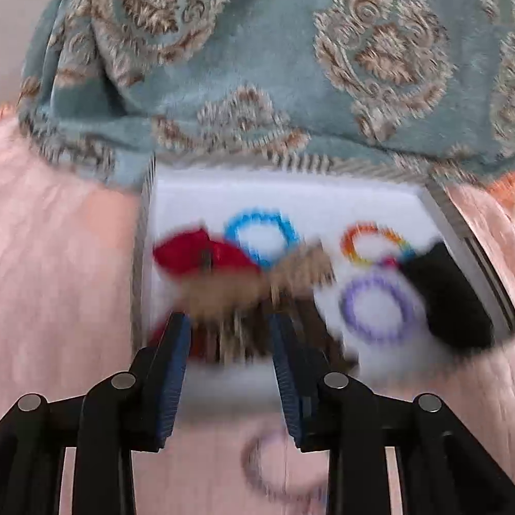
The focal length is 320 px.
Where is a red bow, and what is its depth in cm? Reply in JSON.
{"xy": [200, 254], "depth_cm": 22.4}
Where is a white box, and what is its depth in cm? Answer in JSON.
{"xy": [282, 198], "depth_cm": 30.6}
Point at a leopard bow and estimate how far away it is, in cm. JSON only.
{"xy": [257, 284], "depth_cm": 19.6}
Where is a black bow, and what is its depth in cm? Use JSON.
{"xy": [446, 300], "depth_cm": 21.7}
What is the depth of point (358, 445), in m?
0.052
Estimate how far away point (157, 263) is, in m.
0.233
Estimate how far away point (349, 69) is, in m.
0.335
